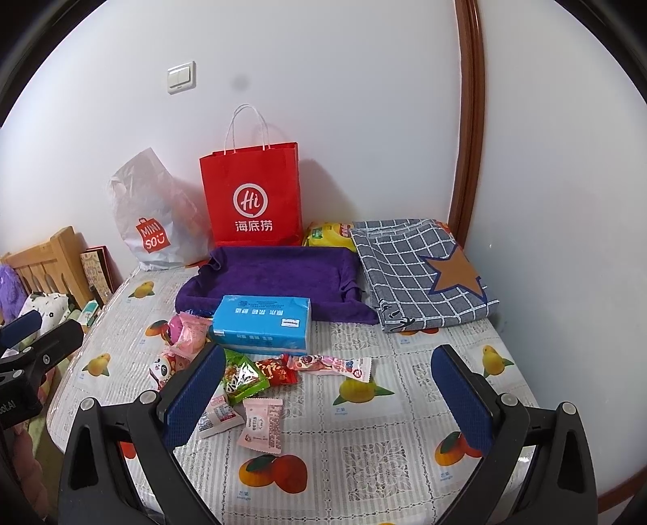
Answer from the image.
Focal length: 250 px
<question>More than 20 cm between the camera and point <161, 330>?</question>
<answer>Yes</answer>
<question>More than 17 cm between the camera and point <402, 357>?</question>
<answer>Yes</answer>
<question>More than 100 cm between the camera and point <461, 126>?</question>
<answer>No</answer>
